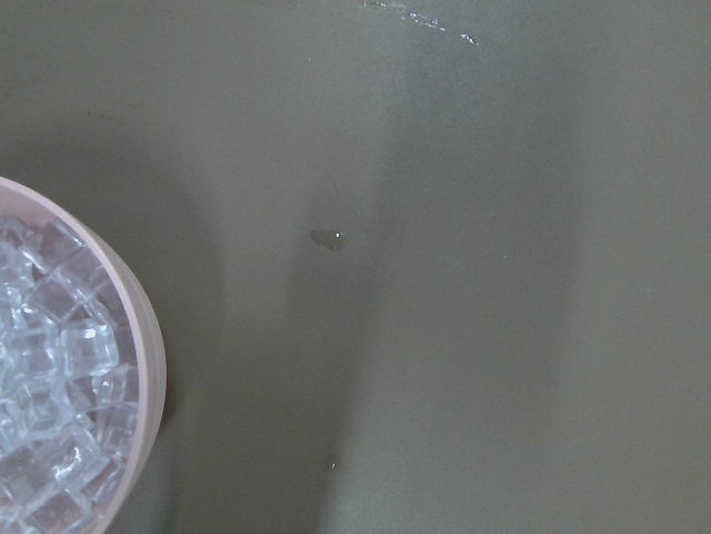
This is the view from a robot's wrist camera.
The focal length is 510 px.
the spot at pixel (x=354, y=126) z-depth - 325 mm
the spot at pixel (x=457, y=205) z-depth - 318 mm
the spot at pixel (x=241, y=224) z-depth - 322 mm
the spot at pixel (x=179, y=37) z-depth - 334 mm
the spot at pixel (x=452, y=118) z-depth - 323 mm
the spot at pixel (x=621, y=268) z-depth - 311 mm
the spot at pixel (x=473, y=467) camera distance - 305 mm
